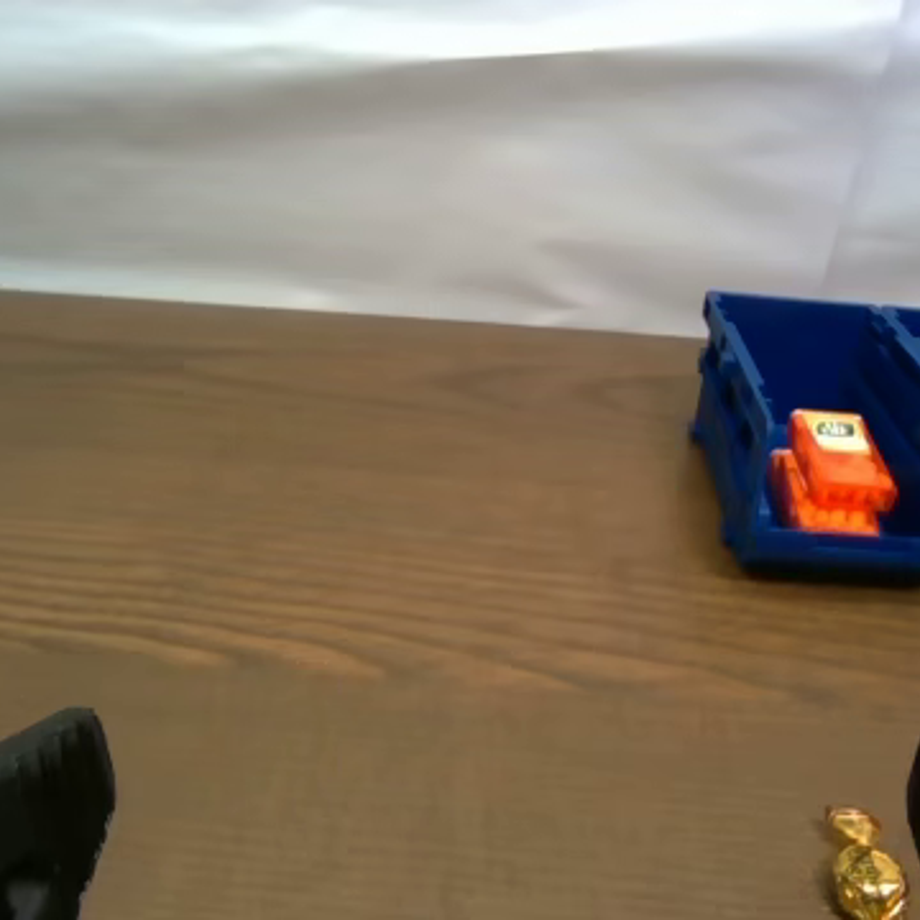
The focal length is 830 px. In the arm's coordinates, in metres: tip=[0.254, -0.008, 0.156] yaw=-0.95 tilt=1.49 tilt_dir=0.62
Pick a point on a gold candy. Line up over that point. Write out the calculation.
Gold candy: pixel (872, 885)
Spot straight below the gripper: below the image
Offset right in the image ≈ 0.124 m
Offset up in the image ≈ 0.087 m
Image right, in the arm's axes = (cos(yaw), sin(yaw)) = (cos(-0.95), sin(-0.95)) = (0.582, -0.813)
Image up, in the arm's axes = (-sin(yaw), cos(yaw)) = (0.813, 0.582)
Move = offset right * image right + offset up * image up = 0.124 * (0.582, -0.813) + 0.087 * (0.813, 0.582) = (0.143, -0.050) m
Target = tip + move = (0.254, -0.008) + (0.143, -0.050) = (0.397, -0.058) m
Length of the move = sqrt(0.143^2 + (-0.050)^2) = 0.151 m
Lined up to begin with (within 0.02 m)? 0.151 >= 0.02, so no
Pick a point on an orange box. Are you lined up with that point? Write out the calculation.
Orange box: pixel (831, 445)
Spot straight below the gripper: below the image
Offset right in the image ≈ 0.163 m
Offset up in the image ≈ 0.289 m
Image right, in the arm's axes = (cos(yaw), sin(yaw)) = (cos(-0.95), sin(-0.95)) = (0.582, -0.813)
Image up, in the arm's axes = (-sin(yaw), cos(yaw)) = (0.813, 0.582)
Move = offset right * image right + offset up * image up = 0.163 * (0.582, -0.813) + 0.289 * (0.813, 0.582) = (0.330, 0.036) m
Target = tip + move = (0.254, -0.008) + (0.330, 0.036) = (0.584, 0.028) m
Length of the move = sqrt(0.330^2 + 0.036^2) = 0.332 m
Lined up (within 0.02 m)? 0.332 >= 0.02, so no
